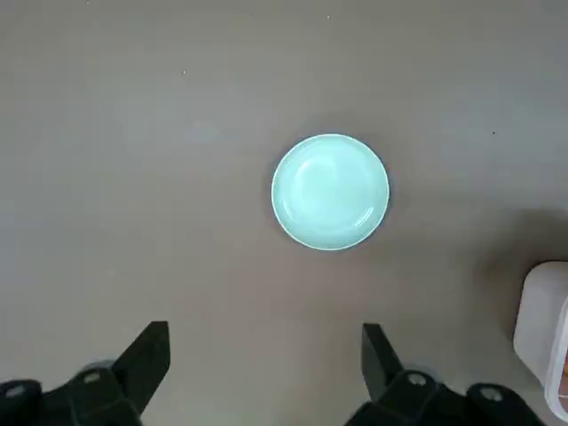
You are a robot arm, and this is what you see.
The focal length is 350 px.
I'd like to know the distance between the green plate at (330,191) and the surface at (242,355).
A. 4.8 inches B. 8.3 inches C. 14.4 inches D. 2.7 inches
C. 14.4 inches
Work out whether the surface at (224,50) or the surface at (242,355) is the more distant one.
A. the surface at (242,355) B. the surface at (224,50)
A. the surface at (242,355)
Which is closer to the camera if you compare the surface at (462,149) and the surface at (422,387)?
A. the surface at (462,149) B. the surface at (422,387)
B. the surface at (422,387)
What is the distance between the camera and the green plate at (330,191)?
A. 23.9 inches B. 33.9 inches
A. 23.9 inches
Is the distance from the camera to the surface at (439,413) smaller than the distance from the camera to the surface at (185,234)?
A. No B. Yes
B. Yes
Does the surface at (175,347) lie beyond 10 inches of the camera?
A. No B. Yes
B. Yes
